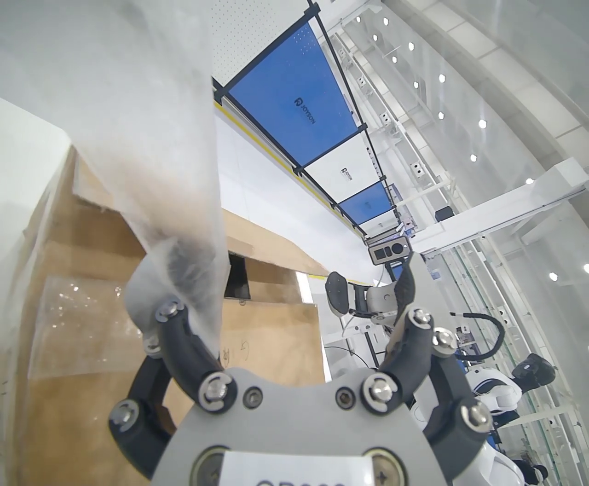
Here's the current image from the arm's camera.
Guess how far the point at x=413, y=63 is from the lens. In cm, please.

I'd estimate 800.4 cm.

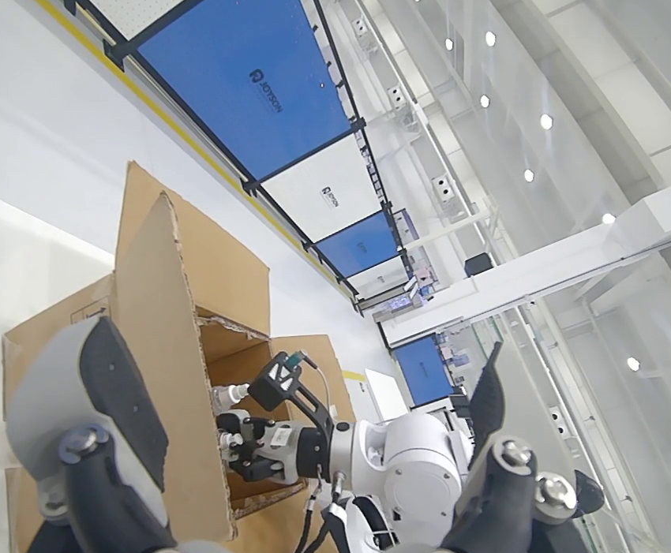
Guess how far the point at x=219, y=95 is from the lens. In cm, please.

I'd estimate 259.3 cm.

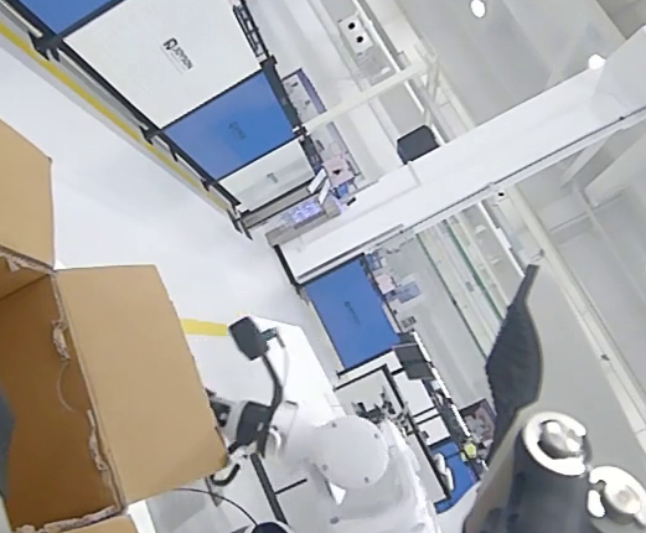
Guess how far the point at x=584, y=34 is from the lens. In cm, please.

I'd estimate 820.6 cm.

